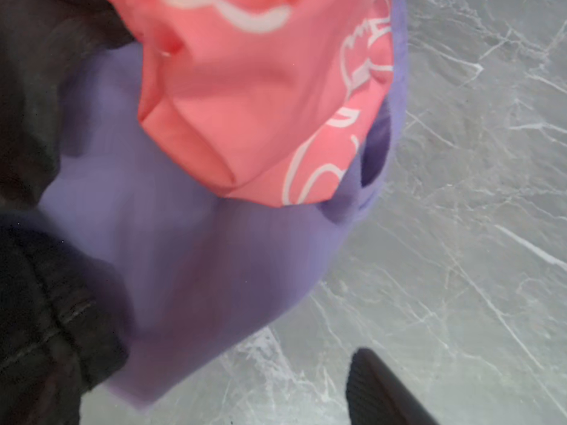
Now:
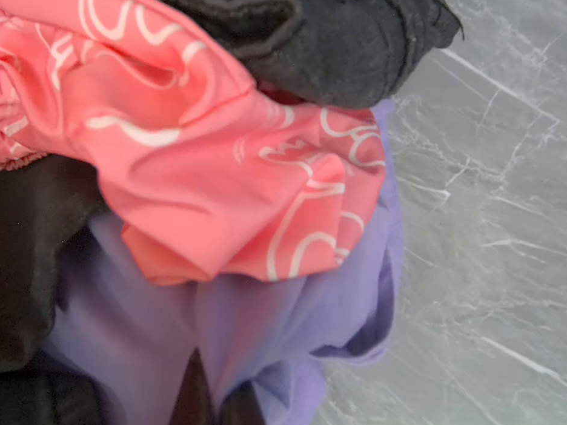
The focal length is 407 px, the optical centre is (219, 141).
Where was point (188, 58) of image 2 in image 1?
moved
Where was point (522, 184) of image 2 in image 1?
[565, 64]
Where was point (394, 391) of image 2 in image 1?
[391, 274]
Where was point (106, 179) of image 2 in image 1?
moved
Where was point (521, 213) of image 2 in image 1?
[558, 96]
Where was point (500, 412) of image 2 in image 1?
[502, 300]
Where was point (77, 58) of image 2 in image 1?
moved
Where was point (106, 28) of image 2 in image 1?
moved
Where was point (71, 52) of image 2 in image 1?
moved
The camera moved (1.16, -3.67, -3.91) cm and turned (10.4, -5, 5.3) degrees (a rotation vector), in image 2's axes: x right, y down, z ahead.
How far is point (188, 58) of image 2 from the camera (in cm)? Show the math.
Match in image 1: it moved, so can't triangulate
Depth by eye ≈ 9.1 cm
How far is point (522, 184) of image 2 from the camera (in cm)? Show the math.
Match in image 1: (565, 64)
Lens distortion: small
Without the rotation = (565, 64) rotated by (-10.4, 5, -5.3) degrees = (615, 101)
Parallax in x = 615 − 522 = 93 px
Pixels from centre = 615 − 219 = 396 px
Depth = (focal length × move right − pixels from centre × move ahead) ÷ parallax = (407 × 1.16 − 396 × (-3.91)) ÷ 93 = (472.12 − (-1548.36)) ÷ 93 = 2020.48 ÷ 93 = 21.7 cm
